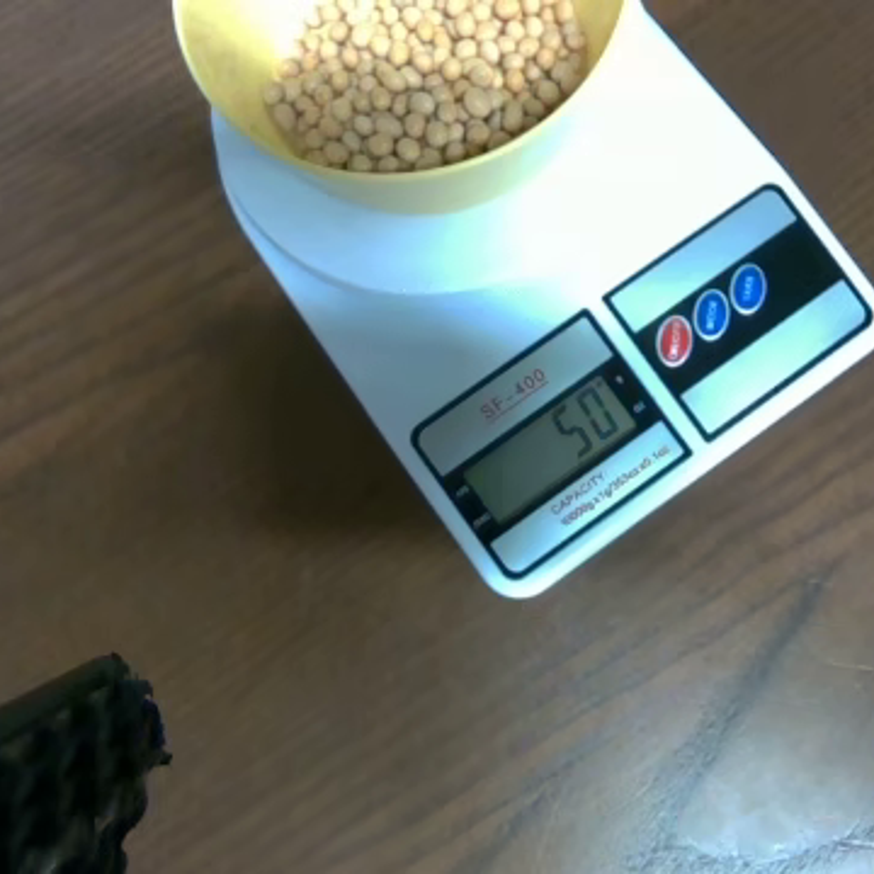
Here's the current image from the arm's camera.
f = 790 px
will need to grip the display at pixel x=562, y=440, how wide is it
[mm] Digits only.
20
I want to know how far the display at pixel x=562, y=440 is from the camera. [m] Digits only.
0.240
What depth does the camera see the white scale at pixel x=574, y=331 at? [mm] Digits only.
243
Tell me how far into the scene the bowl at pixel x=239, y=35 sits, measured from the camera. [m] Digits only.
0.213
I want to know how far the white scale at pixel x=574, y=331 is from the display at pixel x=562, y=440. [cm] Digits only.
3.4
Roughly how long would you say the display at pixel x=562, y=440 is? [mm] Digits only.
51
